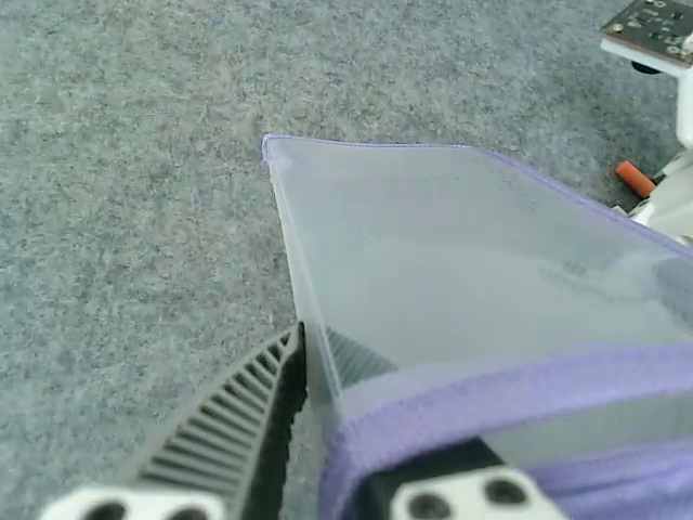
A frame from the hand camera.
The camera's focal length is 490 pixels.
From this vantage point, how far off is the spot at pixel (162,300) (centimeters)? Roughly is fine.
Looks like 24 centimeters.

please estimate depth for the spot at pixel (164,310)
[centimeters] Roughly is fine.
Roughly 24 centimeters.

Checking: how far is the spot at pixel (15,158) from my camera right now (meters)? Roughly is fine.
0.24 meters or so.

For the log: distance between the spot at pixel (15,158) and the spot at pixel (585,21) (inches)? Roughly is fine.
14 inches or so.

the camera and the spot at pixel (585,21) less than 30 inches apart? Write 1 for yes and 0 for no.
1

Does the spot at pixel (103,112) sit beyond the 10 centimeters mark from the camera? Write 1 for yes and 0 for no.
1

